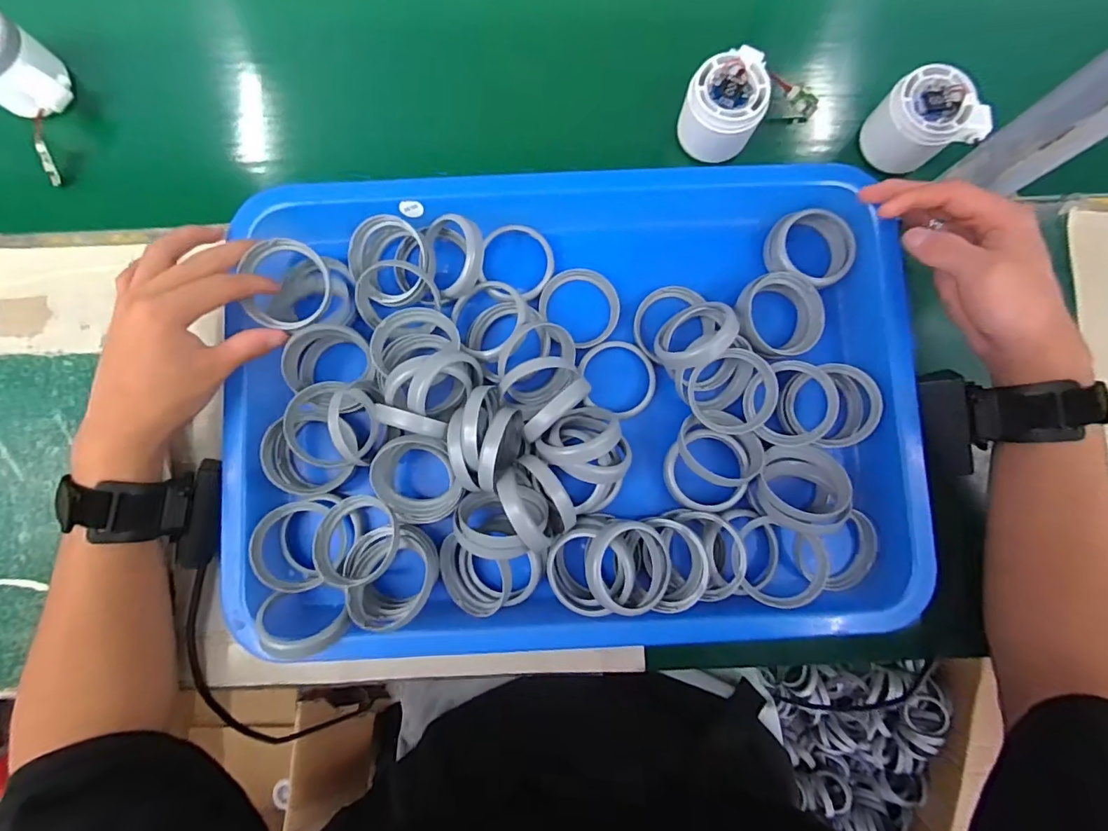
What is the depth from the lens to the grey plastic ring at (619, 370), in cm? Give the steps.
Edge pixels: (581, 375), (656, 375)
Physical span across the view ≈ 5.5 cm
Apparent span = 656 - 581 = 75 px
Focal length ≈ 490 px
Depth = focal length * physical span / apparent span = 490 * 5.5 / 75 = 35.9 cm
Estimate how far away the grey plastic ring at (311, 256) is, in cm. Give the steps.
Edge pixels: (238, 270), (329, 270)
Physical span across the view ≈ 6.1 cm
Apparent span = 329 - 238 = 91 px
Depth = focal length * physical span / apparent span = 490 * 6.1 / 91 = 32.8 cm
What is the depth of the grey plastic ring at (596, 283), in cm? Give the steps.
Edge pixels: (553, 276), (612, 332)
Physical span across the view ≈ 6.1 cm
Apparent span = sqrt((612 - 553)^2 + (332 - 276)^2) = 81 px
Depth = focal length * physical span / apparent span = 490 * 6.1 / 81 = 36.9 cm
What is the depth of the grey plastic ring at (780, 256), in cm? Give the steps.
Edge pixels: (762, 250), (856, 250)
Physical span across the view ≈ 7.0 cm
Apparent span = 856 - 762 = 94 px
Depth = focal length * physical span / apparent span = 490 * 7.0 / 94 = 36.5 cm
